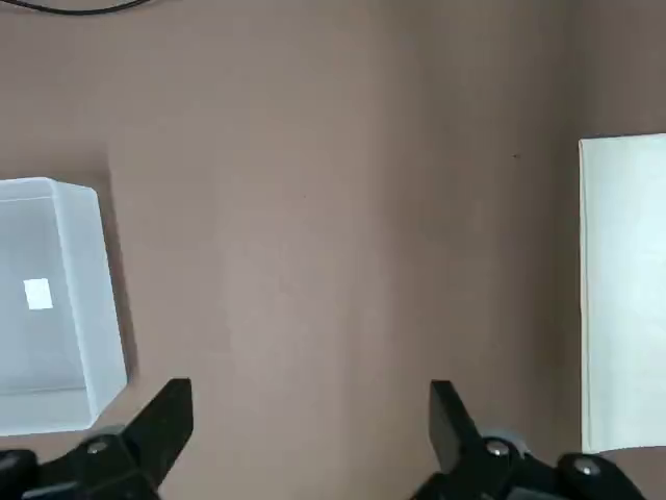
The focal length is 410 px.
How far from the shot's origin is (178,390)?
0.428ft

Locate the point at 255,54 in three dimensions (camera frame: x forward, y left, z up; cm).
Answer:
(55.1, 10.9, 27.6)

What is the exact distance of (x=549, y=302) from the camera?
58.6 centimetres

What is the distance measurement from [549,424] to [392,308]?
302 mm

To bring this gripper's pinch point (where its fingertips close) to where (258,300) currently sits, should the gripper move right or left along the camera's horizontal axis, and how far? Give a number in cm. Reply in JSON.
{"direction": "left", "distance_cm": 10.3}

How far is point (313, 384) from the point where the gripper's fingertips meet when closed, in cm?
47.2

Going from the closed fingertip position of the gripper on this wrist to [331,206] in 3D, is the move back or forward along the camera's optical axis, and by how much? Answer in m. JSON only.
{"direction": "forward", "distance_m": 0.418}

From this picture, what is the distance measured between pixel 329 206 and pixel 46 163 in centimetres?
41.0

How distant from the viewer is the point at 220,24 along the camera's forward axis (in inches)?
21.52

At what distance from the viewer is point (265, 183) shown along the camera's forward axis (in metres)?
0.571

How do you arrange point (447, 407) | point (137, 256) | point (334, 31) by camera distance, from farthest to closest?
point (137, 256) → point (334, 31) → point (447, 407)

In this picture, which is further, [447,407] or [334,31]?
[334,31]

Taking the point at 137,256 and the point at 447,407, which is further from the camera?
the point at 137,256

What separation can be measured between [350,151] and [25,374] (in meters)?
0.588

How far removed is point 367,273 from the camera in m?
0.585

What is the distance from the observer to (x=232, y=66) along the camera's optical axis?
553 millimetres

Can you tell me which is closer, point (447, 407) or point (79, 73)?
point (447, 407)

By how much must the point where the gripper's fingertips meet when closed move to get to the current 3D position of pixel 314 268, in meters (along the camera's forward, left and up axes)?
(0.429, 0.021, 0.033)

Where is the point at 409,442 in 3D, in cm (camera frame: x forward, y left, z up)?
(61.4, -11.4, -28.5)

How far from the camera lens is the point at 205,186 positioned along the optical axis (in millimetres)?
573

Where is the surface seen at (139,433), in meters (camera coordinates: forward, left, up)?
(0.107, 0.052, -0.048)

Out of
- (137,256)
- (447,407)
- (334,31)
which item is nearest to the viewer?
(447,407)

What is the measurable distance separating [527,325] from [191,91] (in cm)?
58.5

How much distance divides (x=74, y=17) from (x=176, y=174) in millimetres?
250

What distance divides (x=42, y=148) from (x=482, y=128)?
0.622 m

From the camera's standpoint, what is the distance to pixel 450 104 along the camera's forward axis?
0.555 meters

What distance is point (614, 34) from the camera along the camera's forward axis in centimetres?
54.2
